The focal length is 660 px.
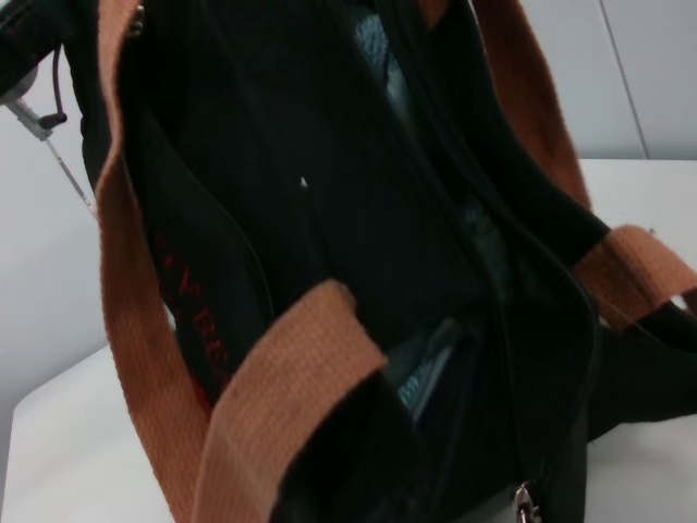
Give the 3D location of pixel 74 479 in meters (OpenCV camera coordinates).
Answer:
(-0.278, 0.214, 0.658)

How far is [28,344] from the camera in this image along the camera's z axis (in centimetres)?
80.4

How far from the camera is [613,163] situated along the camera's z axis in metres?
0.664

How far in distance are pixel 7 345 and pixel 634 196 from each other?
0.710 m

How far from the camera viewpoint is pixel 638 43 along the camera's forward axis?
1.894ft

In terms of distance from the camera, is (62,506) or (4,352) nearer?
(62,506)

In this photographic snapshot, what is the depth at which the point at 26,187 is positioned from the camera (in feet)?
2.447

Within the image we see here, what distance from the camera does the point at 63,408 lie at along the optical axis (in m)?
0.818

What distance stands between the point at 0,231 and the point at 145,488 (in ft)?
1.142

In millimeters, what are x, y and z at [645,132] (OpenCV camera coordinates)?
(275, -124, 633)

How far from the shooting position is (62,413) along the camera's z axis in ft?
2.646

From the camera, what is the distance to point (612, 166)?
0.662 meters

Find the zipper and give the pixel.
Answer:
(525, 503)

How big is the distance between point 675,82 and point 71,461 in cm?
69.0

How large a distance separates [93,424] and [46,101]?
0.371 m

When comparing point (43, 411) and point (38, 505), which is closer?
point (38, 505)

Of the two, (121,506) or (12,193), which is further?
(12,193)

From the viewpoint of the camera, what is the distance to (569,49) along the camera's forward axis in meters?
0.633
